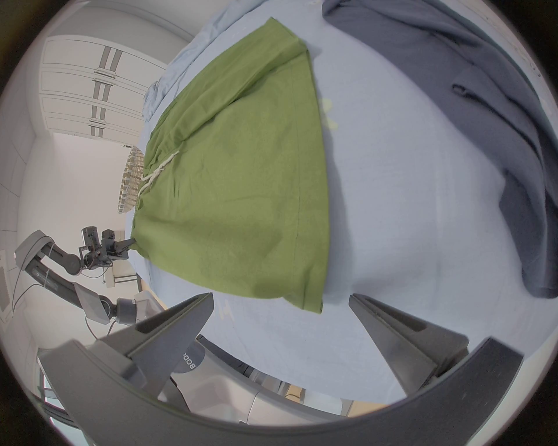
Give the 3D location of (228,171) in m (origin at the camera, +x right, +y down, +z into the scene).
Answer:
(-0.054, -0.055, 0.152)

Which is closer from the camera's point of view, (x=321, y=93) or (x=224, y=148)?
(x=321, y=93)

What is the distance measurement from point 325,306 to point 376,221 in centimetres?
6.7

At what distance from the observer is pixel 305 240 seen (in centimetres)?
10.4

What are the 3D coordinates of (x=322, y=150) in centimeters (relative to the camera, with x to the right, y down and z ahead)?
(3.2, -5.4, 10.2)

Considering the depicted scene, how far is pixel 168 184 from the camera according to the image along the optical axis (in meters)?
0.22

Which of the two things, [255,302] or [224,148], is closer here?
[255,302]

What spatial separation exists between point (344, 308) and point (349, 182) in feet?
0.28

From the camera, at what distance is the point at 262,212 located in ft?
0.41

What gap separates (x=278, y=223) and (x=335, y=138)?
0.257ft

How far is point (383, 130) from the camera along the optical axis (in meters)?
0.08

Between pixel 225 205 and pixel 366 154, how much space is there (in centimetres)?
13.3

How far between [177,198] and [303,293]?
22.1 cm

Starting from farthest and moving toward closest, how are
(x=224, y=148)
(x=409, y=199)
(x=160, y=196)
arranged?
(x=160, y=196), (x=224, y=148), (x=409, y=199)

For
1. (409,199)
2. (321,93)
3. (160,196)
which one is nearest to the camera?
(409,199)

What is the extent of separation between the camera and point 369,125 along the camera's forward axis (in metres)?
0.09

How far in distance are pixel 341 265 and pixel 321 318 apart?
0.04m

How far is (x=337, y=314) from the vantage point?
9.2 centimetres

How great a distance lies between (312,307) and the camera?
0.324 feet

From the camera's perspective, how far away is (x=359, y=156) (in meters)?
0.09

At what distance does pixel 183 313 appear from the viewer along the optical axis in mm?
60

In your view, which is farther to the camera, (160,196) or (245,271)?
(160,196)

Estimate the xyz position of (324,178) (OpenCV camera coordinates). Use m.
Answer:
(0.032, -0.032, 0.102)
